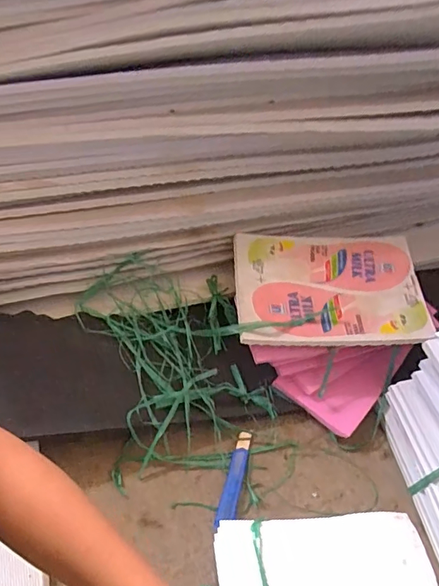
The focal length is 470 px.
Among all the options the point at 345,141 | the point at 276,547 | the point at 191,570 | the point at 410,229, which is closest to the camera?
the point at 276,547

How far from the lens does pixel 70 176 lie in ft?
2.352

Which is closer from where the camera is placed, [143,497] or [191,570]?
[191,570]

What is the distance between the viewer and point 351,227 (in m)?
0.844

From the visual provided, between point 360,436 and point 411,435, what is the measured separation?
0.071m

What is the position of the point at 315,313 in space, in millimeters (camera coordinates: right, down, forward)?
(135, 37, 681)

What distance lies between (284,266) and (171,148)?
0.239 meters

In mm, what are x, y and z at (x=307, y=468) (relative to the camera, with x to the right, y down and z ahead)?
(125, 254, 638)

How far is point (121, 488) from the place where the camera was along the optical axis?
59.1 cm

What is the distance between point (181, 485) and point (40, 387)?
23.2 centimetres

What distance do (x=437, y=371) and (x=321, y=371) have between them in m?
0.153

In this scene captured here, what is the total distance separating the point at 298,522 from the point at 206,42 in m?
0.595

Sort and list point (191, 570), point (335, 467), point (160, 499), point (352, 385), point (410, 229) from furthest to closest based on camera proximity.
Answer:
point (410, 229) > point (352, 385) > point (335, 467) > point (160, 499) > point (191, 570)

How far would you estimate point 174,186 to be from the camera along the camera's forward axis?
760 millimetres

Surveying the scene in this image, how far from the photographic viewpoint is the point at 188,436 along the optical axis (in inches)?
25.00

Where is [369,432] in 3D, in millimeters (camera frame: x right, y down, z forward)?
(225, 216, 692)

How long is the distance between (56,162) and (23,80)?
105 mm

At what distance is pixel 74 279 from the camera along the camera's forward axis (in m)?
0.711

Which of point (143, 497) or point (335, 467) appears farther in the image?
point (335, 467)

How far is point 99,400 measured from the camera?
23.74 inches

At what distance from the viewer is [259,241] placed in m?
0.755

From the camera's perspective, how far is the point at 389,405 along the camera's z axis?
0.687 meters

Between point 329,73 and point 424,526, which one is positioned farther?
point 329,73
